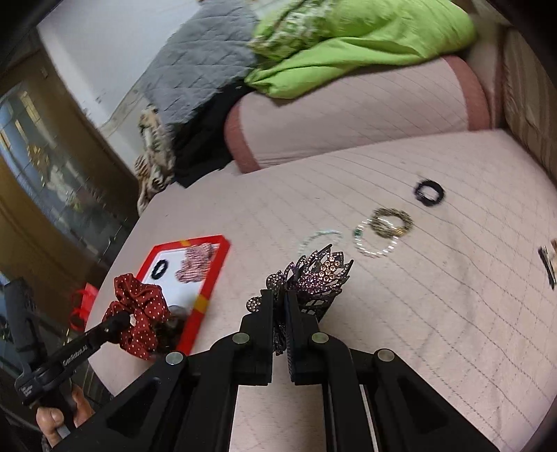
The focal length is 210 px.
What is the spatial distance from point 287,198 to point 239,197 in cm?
15.3

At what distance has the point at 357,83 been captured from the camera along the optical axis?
0.38 meters

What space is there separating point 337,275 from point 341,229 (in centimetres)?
19.2

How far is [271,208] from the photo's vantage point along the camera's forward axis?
1.423 ft

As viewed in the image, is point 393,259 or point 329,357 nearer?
point 329,357

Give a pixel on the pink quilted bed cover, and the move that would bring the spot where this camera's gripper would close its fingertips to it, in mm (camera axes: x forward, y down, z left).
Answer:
(435, 330), offset (39, 62, -173)

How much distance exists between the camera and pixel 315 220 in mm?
358

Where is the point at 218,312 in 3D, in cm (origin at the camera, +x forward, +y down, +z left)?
(32.1, 11.6, 9.0)

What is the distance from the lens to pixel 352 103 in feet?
1.35

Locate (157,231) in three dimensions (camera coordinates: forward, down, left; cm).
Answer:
(63.8, -2.8, 39.2)

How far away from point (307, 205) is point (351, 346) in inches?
10.25

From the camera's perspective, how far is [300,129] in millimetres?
499

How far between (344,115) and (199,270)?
0.48 m

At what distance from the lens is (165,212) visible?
69.7 centimetres

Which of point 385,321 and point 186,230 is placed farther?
point 186,230

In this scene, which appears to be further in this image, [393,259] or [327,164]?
[327,164]

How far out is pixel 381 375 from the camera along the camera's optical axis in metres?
0.05

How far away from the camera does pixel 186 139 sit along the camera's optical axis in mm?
695
